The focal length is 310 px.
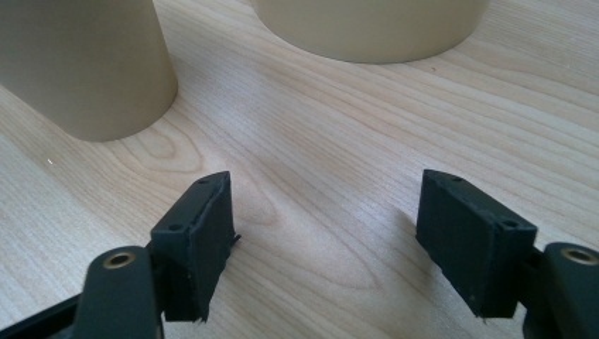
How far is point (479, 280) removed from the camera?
67 millimetres

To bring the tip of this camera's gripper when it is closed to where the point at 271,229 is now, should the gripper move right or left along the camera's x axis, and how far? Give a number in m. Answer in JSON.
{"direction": "left", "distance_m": 0.018}

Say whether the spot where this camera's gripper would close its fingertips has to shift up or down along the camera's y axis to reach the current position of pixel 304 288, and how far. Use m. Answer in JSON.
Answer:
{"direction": "down", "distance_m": 0.032}

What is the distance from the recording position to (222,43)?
159mm

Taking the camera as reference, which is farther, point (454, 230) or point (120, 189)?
point (120, 189)

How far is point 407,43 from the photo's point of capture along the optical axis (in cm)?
14.1

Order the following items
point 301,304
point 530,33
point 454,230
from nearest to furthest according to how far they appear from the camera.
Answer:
point 454,230, point 301,304, point 530,33

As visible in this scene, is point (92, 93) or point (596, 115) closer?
point (92, 93)

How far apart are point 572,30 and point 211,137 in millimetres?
195

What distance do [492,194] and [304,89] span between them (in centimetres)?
8.8

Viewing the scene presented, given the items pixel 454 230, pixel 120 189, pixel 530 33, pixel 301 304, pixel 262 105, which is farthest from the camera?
pixel 530 33

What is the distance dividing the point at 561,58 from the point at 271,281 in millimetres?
174

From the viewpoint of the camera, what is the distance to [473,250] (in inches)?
2.69

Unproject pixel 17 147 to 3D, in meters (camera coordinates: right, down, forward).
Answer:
(-0.116, -0.009, 0.126)

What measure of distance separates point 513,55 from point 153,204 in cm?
18.0

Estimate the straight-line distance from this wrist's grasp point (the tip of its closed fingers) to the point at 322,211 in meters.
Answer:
0.009

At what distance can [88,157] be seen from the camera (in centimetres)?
12.3

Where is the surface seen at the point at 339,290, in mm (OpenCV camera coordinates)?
(13, 39, 98)

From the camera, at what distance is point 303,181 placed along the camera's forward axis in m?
0.117

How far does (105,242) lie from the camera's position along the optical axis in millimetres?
105

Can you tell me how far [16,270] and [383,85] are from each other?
157mm

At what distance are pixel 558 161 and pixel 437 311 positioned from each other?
8.1 cm

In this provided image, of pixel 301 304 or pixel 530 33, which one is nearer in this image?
pixel 301 304

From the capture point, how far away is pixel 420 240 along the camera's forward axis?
10.3 cm

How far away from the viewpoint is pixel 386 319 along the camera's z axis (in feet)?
0.305

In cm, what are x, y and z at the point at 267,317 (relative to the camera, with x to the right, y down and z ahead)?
(-1.0, 4.5, 9.4)

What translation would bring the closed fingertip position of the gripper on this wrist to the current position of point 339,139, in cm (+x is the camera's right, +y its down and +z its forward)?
(0.8, -1.9, 1.5)
